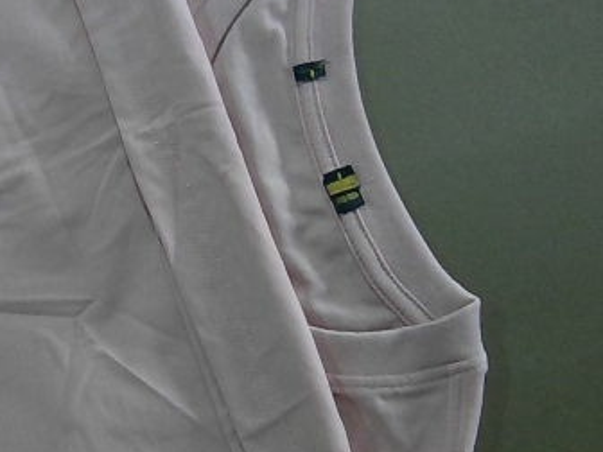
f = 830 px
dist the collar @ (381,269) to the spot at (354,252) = 0.012 m
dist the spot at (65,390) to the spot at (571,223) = 0.203 m
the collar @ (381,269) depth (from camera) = 0.315 m
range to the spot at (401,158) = 0.324 m
